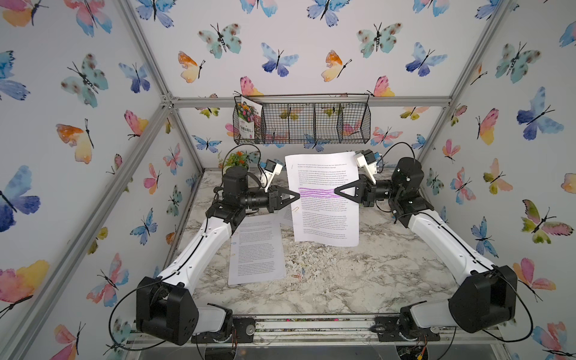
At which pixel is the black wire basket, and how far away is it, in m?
(283, 119), 0.994 m
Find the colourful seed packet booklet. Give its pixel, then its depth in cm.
(247, 116), 91.6 cm
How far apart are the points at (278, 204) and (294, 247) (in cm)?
34.8
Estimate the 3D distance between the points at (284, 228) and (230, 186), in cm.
47.2
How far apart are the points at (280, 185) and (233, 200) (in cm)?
57.0
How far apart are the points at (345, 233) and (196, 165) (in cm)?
89.5
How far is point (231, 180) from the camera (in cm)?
57.1
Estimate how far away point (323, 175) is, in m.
0.642
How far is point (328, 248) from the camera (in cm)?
94.3
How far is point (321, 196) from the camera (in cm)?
67.1
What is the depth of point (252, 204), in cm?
64.1
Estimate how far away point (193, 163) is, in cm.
120.0
